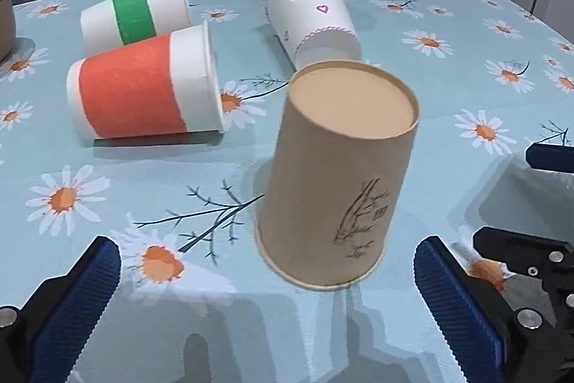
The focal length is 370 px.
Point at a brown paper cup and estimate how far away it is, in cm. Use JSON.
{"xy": [336, 175], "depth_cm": 12.6}
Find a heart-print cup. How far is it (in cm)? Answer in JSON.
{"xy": [315, 18], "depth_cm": 26.3}
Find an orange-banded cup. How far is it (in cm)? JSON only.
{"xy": [146, 88], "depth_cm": 19.5}
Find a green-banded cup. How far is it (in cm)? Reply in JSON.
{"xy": [137, 15], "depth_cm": 26.9}
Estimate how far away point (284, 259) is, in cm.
16.3
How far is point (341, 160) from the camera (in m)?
0.122
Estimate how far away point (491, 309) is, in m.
0.068
